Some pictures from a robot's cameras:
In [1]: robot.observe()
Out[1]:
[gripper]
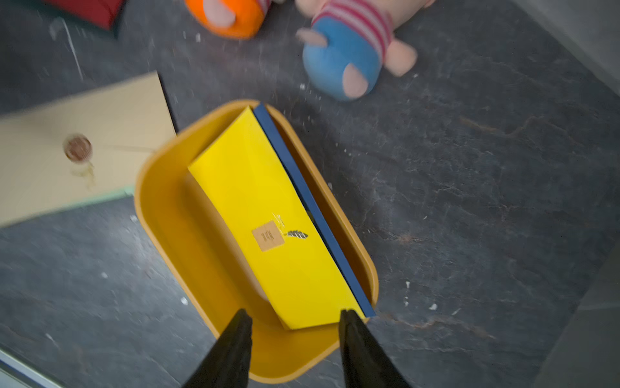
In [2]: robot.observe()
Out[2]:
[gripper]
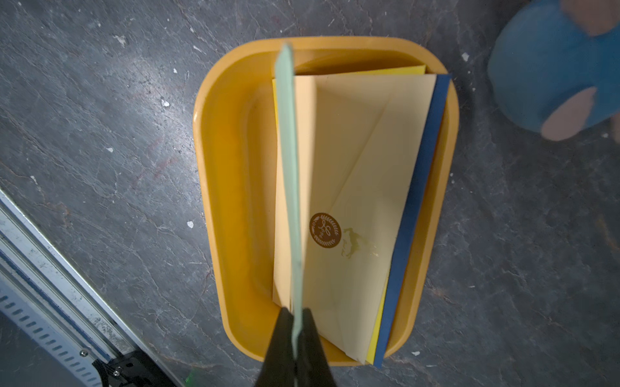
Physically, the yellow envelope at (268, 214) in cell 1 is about 21.1 centimetres in length.
